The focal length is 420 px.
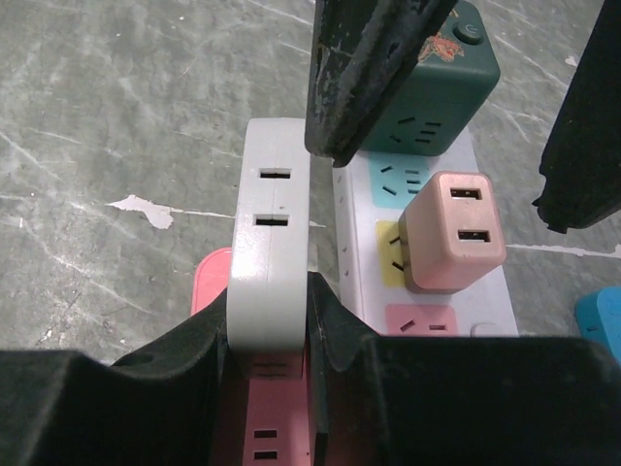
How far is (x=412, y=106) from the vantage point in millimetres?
196

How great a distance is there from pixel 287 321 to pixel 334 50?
52 millimetres

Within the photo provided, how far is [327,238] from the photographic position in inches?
9.26

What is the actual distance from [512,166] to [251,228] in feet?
0.83

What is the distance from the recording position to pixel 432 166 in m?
0.23

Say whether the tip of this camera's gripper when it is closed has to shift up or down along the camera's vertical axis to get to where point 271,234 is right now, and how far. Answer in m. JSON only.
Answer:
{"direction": "up", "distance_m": 0.018}

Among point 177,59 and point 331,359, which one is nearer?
point 331,359

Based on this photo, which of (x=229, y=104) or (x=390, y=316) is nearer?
(x=390, y=316)

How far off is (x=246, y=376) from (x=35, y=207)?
0.538 feet

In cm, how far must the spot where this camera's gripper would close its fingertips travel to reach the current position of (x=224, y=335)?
5.7

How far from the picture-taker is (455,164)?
23.5 cm

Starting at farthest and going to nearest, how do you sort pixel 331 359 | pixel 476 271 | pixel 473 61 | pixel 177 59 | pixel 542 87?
pixel 542 87
pixel 177 59
pixel 473 61
pixel 476 271
pixel 331 359

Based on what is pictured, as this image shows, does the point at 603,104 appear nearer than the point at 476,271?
Yes

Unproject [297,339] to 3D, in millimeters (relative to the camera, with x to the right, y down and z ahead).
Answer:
(-3, 22, 88)

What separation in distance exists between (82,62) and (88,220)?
0.363ft

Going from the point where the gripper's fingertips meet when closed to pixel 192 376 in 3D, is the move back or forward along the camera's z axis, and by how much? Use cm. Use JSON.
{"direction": "back", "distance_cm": 8.1}

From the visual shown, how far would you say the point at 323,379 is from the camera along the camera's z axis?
0.07m

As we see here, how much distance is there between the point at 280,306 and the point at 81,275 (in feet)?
0.50

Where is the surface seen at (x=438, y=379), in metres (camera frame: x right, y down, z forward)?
(0.010, 0.011, 0.032)

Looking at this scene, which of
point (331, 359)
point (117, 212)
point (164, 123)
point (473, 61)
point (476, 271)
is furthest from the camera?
point (164, 123)

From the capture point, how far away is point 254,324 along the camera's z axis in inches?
3.39

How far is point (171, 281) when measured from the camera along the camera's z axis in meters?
0.21

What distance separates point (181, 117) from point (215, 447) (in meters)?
0.21

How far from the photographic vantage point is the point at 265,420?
0.14 metres

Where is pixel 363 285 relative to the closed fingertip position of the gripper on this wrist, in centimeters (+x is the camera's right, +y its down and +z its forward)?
(3.5, 0.6, 4.6)

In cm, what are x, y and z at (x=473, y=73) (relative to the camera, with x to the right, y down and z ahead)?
(7.1, -7.0, 18.6)

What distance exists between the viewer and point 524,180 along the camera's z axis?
0.29 m
